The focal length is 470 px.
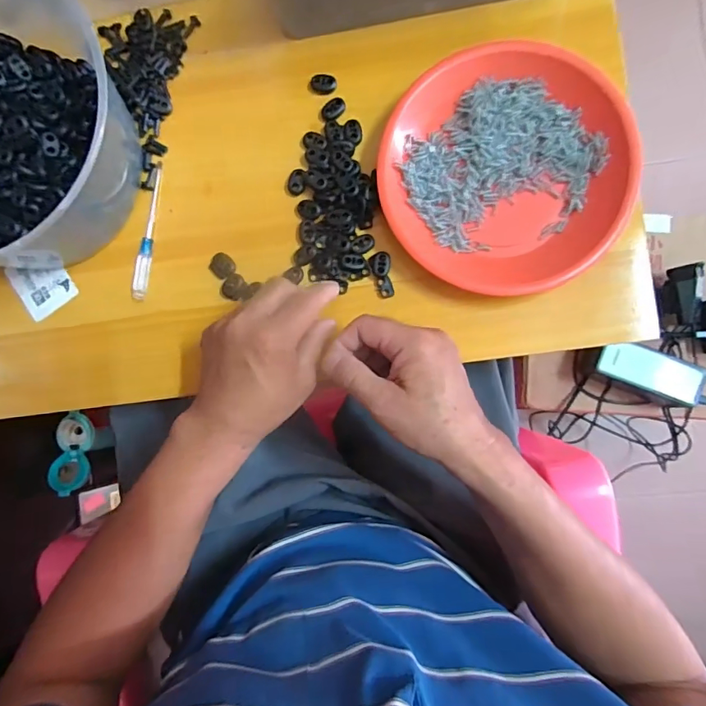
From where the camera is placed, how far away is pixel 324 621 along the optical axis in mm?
308

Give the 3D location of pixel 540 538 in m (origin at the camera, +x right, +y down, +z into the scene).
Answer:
(0.127, 0.126, 0.315)

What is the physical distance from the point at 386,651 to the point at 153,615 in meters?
0.185

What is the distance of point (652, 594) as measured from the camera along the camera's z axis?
1.071 feet

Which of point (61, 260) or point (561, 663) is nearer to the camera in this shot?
point (561, 663)

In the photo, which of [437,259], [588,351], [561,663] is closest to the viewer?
[561,663]

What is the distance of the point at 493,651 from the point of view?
295mm

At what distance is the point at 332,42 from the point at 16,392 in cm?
42.2

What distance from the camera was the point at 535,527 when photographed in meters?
0.313

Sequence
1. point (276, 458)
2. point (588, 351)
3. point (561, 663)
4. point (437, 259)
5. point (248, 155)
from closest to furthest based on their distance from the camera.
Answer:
point (561, 663) → point (437, 259) → point (248, 155) → point (276, 458) → point (588, 351)

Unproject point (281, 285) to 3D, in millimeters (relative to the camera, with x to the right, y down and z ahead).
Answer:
(-54, -50, 354)

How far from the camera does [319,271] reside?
1.305 ft

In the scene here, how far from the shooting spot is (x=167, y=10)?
42.9cm

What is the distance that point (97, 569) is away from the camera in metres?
0.327

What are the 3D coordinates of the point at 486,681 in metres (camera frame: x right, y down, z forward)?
(0.080, 0.197, 0.274)

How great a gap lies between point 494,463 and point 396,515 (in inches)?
7.18

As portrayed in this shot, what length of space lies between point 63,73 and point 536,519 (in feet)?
1.680

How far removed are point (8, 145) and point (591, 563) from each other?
55.7cm

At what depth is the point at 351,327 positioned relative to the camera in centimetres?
34.9

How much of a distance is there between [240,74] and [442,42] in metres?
0.181

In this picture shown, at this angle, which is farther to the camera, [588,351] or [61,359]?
[588,351]

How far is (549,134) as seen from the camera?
39.2 centimetres
